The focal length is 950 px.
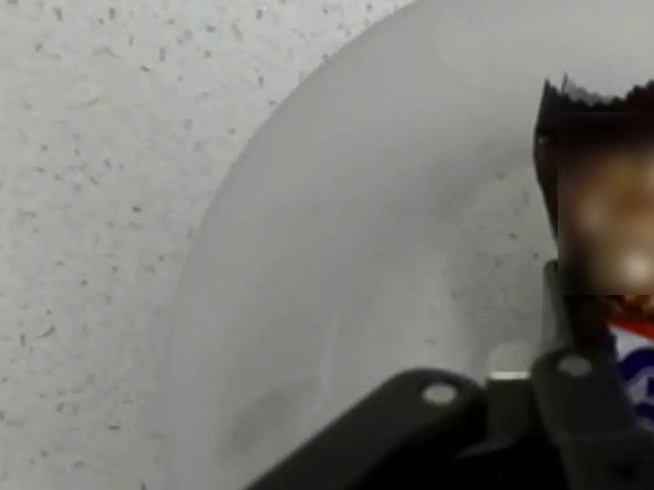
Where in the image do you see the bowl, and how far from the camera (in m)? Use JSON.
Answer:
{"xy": [354, 155], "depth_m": 0.242}

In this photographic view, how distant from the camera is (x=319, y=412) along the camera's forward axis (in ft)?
0.879

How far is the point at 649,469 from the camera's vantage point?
96 mm

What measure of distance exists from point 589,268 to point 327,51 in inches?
5.41

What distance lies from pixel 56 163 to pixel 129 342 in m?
0.057

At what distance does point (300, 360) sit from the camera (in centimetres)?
26.1

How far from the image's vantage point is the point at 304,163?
24.1cm

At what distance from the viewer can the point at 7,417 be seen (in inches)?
12.29

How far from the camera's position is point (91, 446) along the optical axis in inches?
12.15

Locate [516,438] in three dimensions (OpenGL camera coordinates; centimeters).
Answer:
(2.4, -2.5, -11.9)

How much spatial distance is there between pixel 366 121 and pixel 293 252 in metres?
0.040

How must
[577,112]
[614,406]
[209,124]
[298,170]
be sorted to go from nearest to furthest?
[614,406], [577,112], [298,170], [209,124]

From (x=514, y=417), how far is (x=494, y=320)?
0.155 metres

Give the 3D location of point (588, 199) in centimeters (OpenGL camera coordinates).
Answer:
(4.6, 0.8, -16.4)

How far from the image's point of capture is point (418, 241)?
0.272 m

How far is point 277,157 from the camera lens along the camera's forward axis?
0.241m

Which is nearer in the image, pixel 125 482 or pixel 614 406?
pixel 614 406

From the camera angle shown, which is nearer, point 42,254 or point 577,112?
point 577,112
